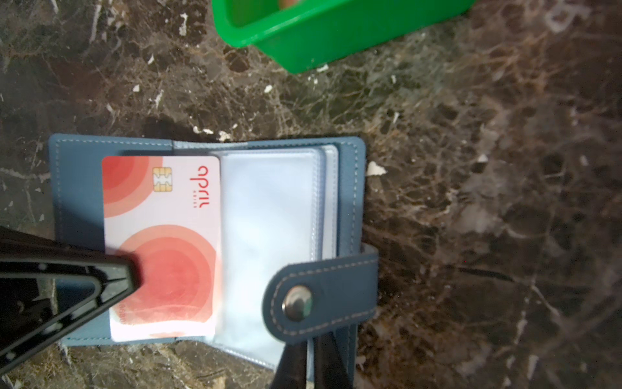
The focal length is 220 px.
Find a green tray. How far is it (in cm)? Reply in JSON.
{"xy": [305, 35], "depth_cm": 7.7}
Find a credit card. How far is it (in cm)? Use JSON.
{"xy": [160, 192], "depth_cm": 10.6}
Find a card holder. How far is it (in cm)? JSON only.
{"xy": [76, 179], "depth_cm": 10.7}
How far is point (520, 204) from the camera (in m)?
0.079
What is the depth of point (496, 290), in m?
0.082
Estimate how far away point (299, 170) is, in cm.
9.6
